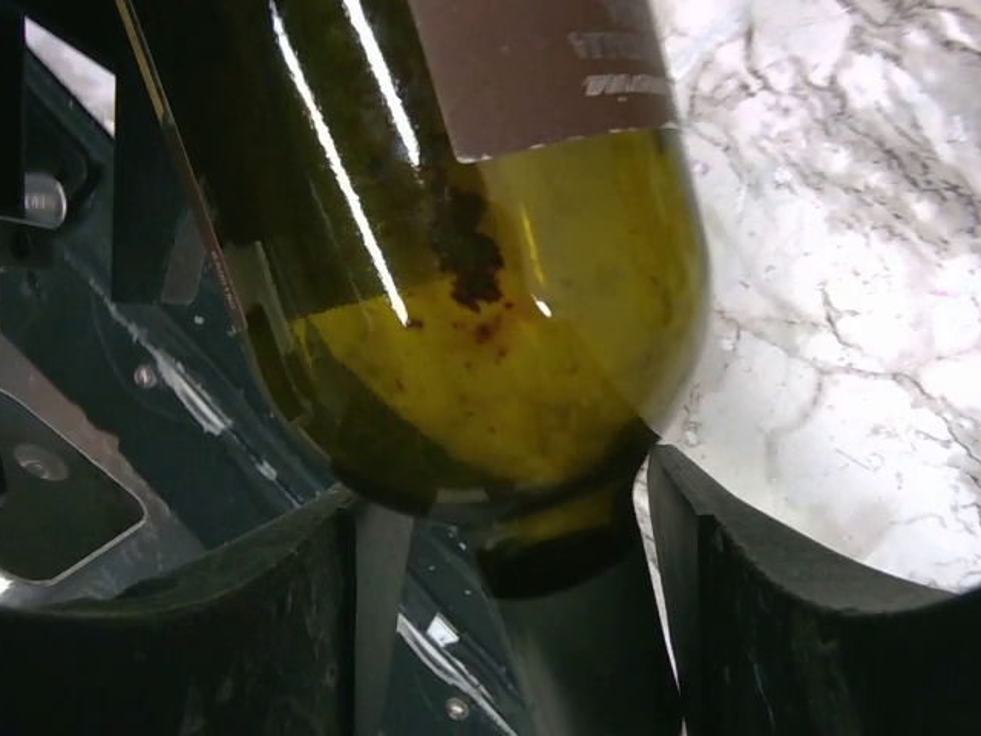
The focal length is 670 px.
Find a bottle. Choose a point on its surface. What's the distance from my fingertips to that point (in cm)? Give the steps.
Where the fingertips would meet: pixel (535, 457), depth ≈ 14.9 cm
Bottle: pixel (431, 160), depth ≈ 7.9 cm
Forward = object depth - fingertip depth = 7.9 - 14.9 = -7.0 cm
Right of the fingertips ≈ -1.0 cm
Down from the fingertips ≈ -4.4 cm
Total distance = sqrt(forward^2 + right^2 + down^2) = sqrt((-7.0)^2 + (-1.0)^2 + (-4.4)^2) = 8.3 cm
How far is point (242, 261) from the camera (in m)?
0.087
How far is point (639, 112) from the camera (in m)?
0.093
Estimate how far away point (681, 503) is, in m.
0.110
